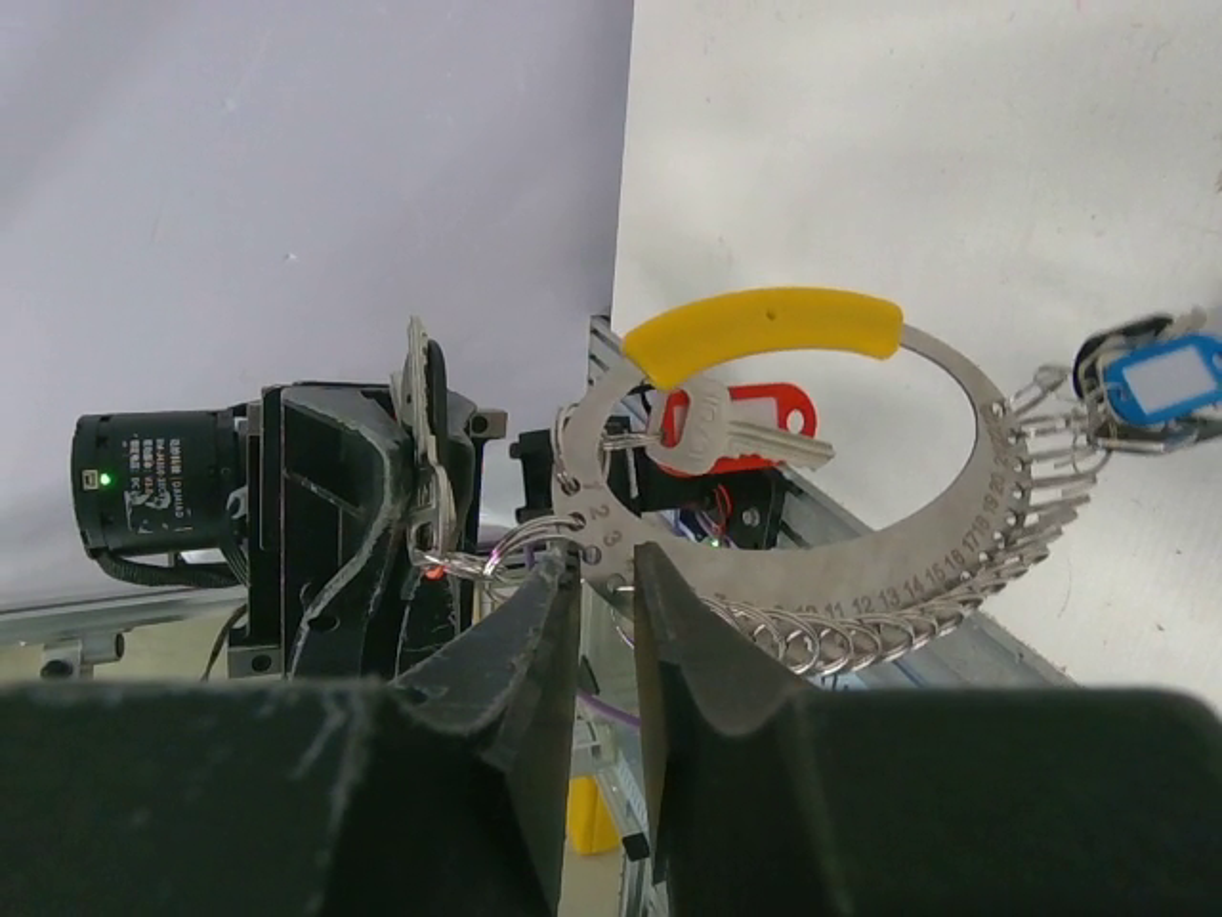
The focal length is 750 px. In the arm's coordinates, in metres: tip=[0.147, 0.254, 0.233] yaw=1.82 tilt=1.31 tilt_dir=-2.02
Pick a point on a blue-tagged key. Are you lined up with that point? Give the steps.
Blue-tagged key: pixel (1165, 381)
Going straight down, the gripper lands at: (610, 551)
Error right in the image ≈ -0.021 m (measured parallel to the ground, though from here the point appears right of the landing spot)
Error up in the image ≈ 0.027 m
Image right, in the arm's axes = (cos(yaw), sin(yaw)) = (cos(1.82), sin(1.82)) = (-0.247, 0.969)
Image up, in the arm's axes = (-sin(yaw), cos(yaw)) = (-0.969, -0.247)
Move = error right * image right + error up * image up = -0.021 * (-0.247, 0.969) + 0.027 * (-0.969, -0.247) = (-0.021, -0.027) m
Goal = tip + move = (0.147, 0.254) + (-0.021, -0.027) = (0.126, 0.227) m
Distance to move = sqrt((-0.021)^2 + (-0.027)^2) = 0.034 m
Lined up (within 0.02 m)? 0.034 >= 0.02, so no
